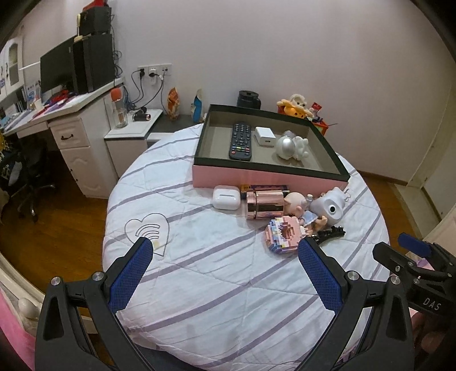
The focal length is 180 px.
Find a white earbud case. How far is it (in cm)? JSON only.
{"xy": [226, 197], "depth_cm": 25.7}
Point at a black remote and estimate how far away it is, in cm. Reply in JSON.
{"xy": [241, 141], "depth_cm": 36.5}
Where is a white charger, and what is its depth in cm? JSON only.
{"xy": [264, 136], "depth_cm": 37.9}
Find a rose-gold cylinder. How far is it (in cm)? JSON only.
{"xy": [264, 205], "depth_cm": 23.3}
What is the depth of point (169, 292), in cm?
16.8
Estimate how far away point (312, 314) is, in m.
0.154
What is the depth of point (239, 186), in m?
0.285
